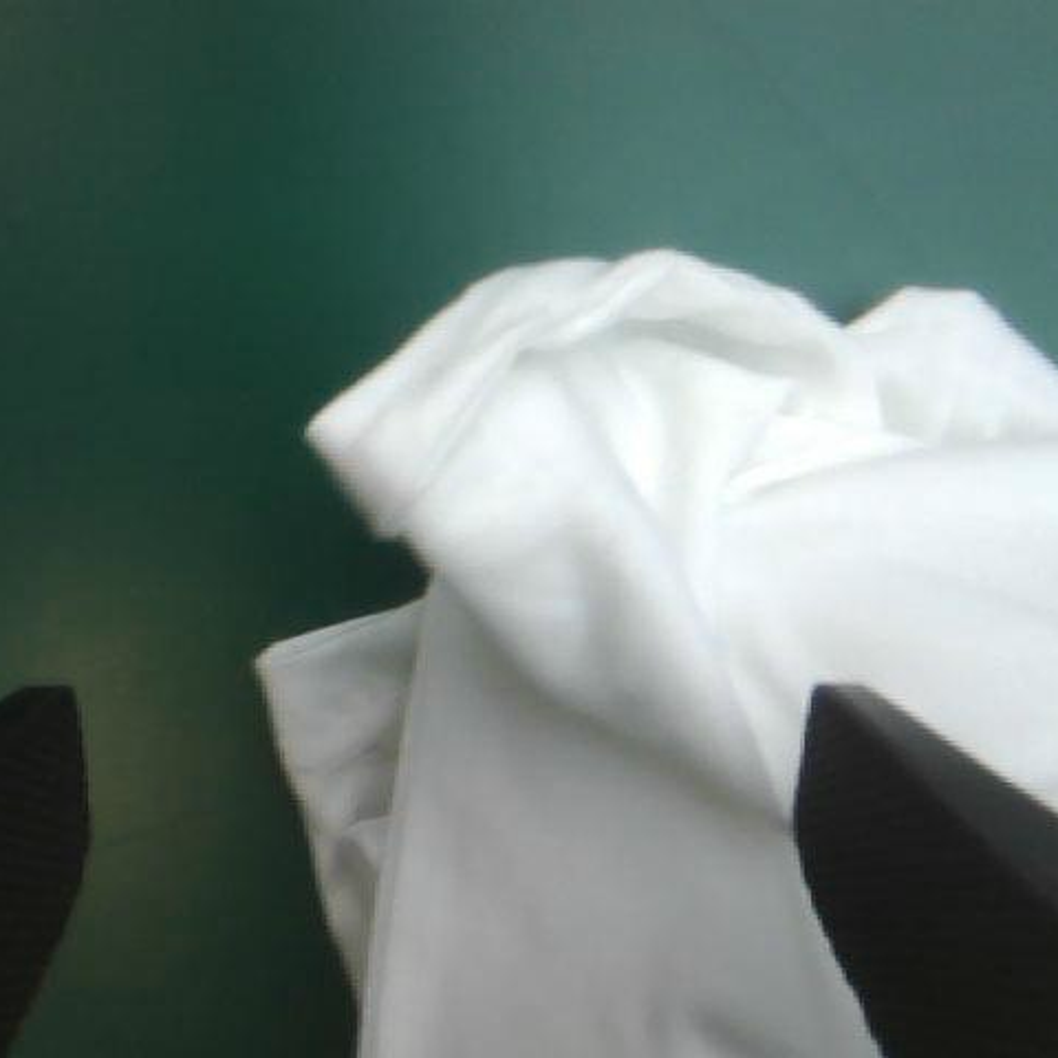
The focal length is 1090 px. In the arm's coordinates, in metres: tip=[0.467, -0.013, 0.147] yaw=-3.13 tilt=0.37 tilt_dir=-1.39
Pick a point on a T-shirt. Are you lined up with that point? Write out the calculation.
T-shirt: pixel (668, 660)
Where the gripper would land: (469, 677)
Offset right in the picture ~ 0.028 m
Offset up in the picture ~ 0.006 m
Picture right, in the arm's axes = (cos(yaw), sin(yaw)) = (cos(-3.13), sin(-3.13)) = (-1.000, -0.012)
Picture up, in the arm's axes = (-sin(yaw), cos(yaw)) = (0.012, -1.000)
Move = offset right * picture right + offset up * picture up = 0.028 * (-1.000, -0.012) + 0.006 * (0.012, -1.000) = (-0.028, -0.006) m
Goal = tip + move = (0.467, -0.013) + (-0.028, -0.006) = (0.439, -0.019) m
Distance to move = sqrt((-0.028)**2 + (-0.006)**2) = 0.029 m
Lined up (within 0.02 m)? 0.029 >= 0.02, so no
